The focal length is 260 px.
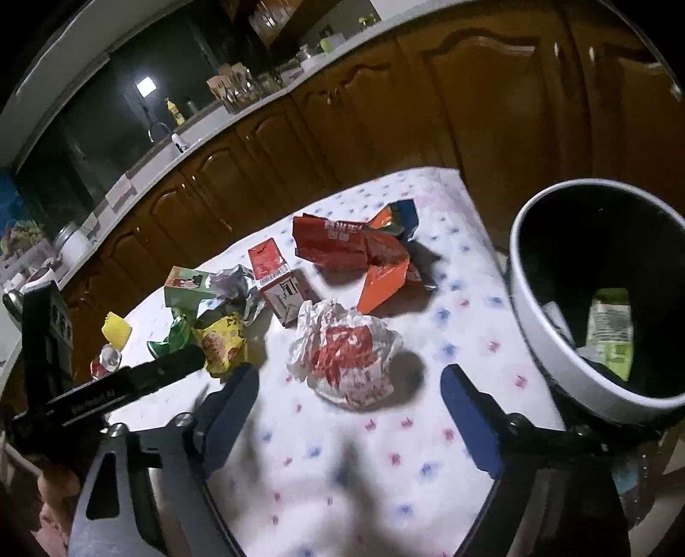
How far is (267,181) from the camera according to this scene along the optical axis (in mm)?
1326

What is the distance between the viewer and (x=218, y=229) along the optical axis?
1.319 metres

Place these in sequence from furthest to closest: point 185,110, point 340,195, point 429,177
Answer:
point 185,110, point 340,195, point 429,177

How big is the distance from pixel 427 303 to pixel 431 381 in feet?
0.192

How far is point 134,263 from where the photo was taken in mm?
1145

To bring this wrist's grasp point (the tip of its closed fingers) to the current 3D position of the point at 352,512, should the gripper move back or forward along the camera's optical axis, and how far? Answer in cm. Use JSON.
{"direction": "back", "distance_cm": 2.2}

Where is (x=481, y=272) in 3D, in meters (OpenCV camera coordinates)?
(0.098, -0.017, 0.177)

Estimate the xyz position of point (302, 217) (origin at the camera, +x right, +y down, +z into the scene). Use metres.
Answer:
(-0.038, -0.065, 0.214)

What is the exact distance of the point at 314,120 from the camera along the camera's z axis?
1.151 metres

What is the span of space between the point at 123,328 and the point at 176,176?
1018 millimetres

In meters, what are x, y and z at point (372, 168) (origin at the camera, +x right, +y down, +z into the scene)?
(0.108, -0.570, 1.090)

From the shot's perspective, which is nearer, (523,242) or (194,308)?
(523,242)

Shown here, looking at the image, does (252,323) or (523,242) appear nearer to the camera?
(523,242)

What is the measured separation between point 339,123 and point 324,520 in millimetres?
1269

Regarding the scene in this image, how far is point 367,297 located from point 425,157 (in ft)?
2.494

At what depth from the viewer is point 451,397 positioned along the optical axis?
0.096m

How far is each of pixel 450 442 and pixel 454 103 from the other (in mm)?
708

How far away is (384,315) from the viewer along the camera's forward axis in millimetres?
193

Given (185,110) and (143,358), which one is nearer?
(143,358)

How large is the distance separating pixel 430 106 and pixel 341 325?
72.2 centimetres

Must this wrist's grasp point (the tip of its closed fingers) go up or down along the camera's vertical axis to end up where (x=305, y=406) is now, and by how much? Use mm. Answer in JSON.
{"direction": "down", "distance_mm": 41}

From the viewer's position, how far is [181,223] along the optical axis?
120.1 cm

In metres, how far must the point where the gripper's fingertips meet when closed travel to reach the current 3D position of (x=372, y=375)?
0.013

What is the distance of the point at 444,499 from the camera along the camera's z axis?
9.3 centimetres

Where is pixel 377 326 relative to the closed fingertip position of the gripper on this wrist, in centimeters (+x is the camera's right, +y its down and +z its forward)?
(1.5, -2.0, 1.0)

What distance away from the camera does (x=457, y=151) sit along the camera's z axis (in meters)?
0.621

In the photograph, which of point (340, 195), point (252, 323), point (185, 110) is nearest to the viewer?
point (252, 323)
